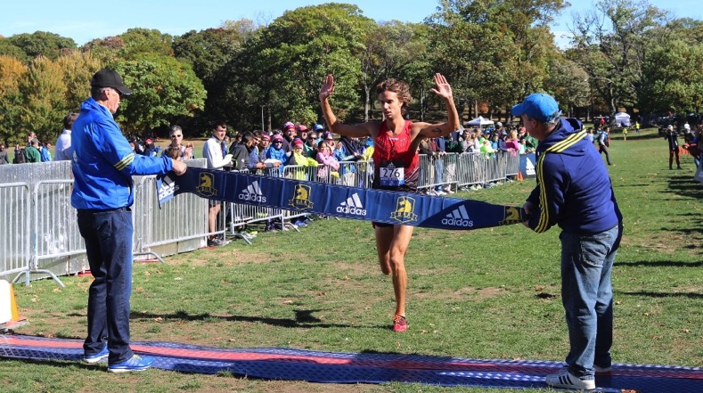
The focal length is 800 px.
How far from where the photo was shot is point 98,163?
20.3ft

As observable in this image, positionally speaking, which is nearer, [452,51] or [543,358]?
[543,358]

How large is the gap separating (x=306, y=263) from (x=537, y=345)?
5952 mm

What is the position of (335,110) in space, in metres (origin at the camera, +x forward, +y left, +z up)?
(77.19, 1.56, 8.39)

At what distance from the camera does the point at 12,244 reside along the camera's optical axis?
404 inches

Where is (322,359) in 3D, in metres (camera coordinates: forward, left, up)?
(6.56, 0.24, -1.35)

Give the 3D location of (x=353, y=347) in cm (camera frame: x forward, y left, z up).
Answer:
(714, -2, -136)

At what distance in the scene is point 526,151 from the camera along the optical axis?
111 ft

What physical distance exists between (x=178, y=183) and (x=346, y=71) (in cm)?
6920

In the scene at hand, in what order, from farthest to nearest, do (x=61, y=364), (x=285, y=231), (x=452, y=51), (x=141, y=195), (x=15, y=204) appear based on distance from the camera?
1. (x=452, y=51)
2. (x=285, y=231)
3. (x=141, y=195)
4. (x=15, y=204)
5. (x=61, y=364)

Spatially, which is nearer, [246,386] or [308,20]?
[246,386]

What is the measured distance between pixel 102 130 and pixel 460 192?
66.9 feet

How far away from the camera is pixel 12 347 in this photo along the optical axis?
23.0 ft

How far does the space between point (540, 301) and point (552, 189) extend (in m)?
4.04

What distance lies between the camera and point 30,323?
827cm

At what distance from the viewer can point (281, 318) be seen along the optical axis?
8.59m

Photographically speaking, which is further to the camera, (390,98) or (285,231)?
(285,231)

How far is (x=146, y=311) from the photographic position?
9016mm

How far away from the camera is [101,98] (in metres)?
6.33

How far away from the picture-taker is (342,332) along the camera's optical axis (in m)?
7.76

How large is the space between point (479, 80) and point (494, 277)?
63.6 metres

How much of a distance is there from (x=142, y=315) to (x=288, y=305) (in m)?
1.66

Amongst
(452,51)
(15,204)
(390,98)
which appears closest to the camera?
(390,98)
